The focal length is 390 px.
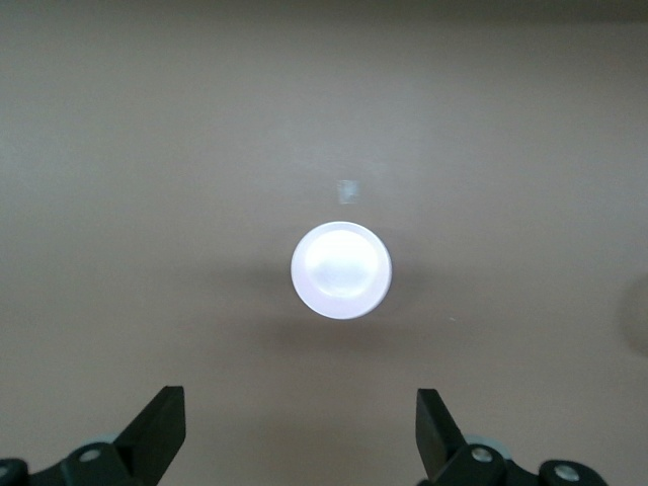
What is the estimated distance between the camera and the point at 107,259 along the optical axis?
20.87 inches

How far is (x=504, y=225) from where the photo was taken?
505 mm

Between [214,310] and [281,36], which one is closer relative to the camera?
[281,36]

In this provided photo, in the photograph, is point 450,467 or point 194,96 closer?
point 450,467

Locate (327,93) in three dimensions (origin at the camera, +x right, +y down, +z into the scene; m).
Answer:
(0.000, -0.193, 0.490)

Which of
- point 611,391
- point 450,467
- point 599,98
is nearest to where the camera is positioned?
point 450,467

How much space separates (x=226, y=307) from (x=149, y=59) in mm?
334

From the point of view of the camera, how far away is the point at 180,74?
1.620 ft

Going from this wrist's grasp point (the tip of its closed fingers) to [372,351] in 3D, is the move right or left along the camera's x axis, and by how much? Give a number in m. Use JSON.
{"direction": "right", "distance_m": 0.071}

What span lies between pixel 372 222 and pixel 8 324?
0.528m

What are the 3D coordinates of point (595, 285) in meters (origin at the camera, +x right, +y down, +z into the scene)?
(0.352, 0.049, 0.510)

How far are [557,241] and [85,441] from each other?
71.7cm

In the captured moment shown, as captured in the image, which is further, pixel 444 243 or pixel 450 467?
pixel 444 243

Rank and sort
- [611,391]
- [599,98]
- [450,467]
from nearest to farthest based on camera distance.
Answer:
[450,467] < [599,98] < [611,391]

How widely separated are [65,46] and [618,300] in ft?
2.582

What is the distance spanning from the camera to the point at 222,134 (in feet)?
1.647

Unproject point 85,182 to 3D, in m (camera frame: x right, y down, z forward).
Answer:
(-0.321, -0.086, 0.517)

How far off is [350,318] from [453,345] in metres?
0.143

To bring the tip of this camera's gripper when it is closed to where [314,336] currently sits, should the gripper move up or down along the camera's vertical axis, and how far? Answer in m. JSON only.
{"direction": "down", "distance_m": 0.059}

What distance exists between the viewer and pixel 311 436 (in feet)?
1.812

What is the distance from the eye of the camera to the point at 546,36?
1.552 feet

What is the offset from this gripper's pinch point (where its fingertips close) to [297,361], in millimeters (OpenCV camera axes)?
(-31, 96, 376)

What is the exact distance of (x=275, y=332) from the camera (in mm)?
536

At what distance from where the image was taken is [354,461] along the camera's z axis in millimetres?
554

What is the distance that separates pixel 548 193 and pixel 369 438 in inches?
16.06

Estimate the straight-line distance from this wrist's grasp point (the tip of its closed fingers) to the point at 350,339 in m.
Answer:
0.377

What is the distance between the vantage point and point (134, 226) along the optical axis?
0.522 m
